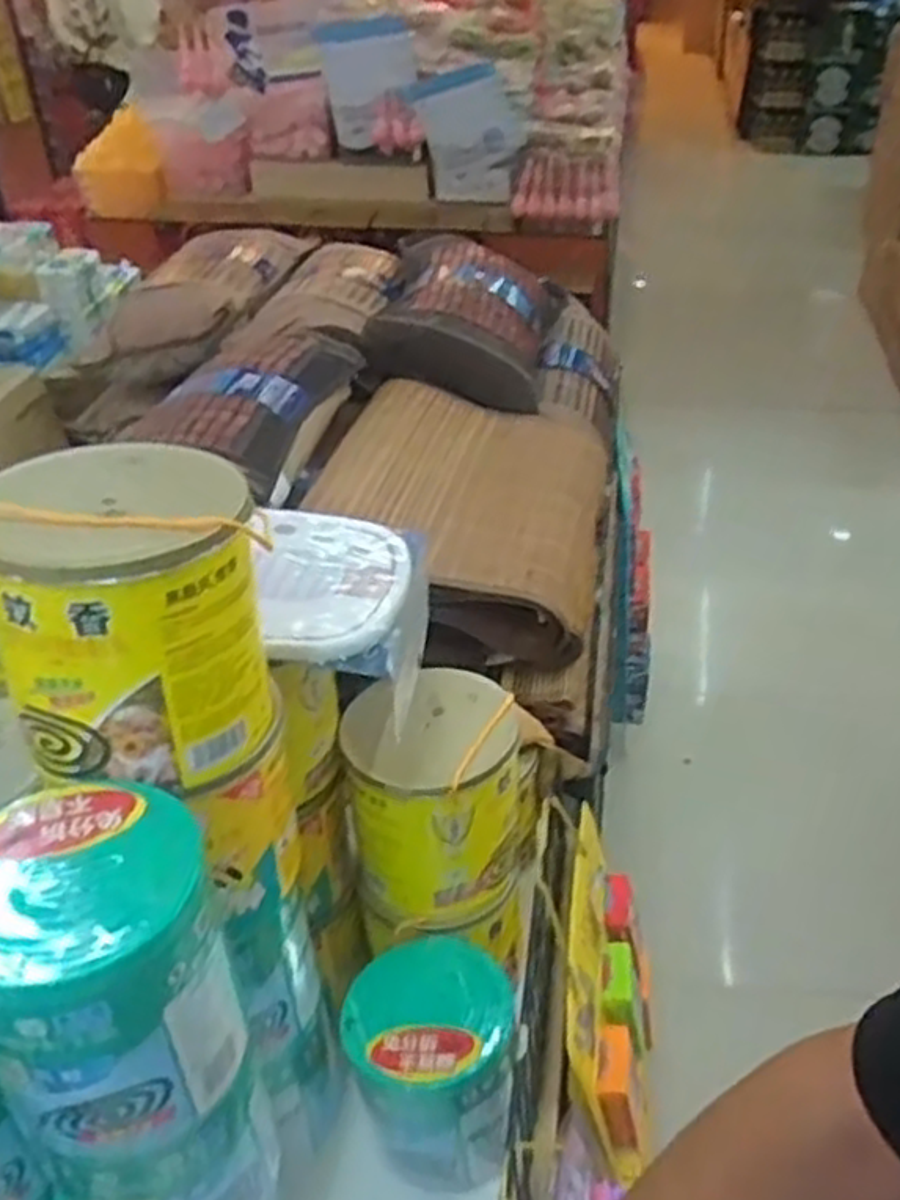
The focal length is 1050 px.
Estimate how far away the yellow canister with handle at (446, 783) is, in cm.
90.6
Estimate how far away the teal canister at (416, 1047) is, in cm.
87.0
